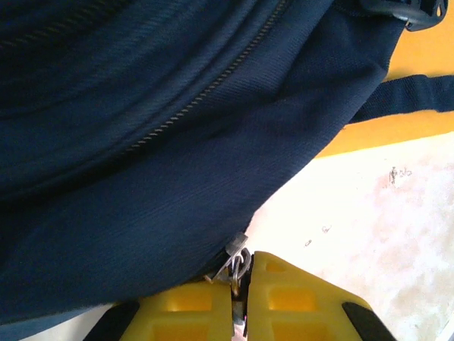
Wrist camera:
- Tell me if the bag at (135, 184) is further right than the fingers.
- no
- What's the distance from my viewpoint to the bag? Reply in plain English.
- I'd say 2.9 inches.
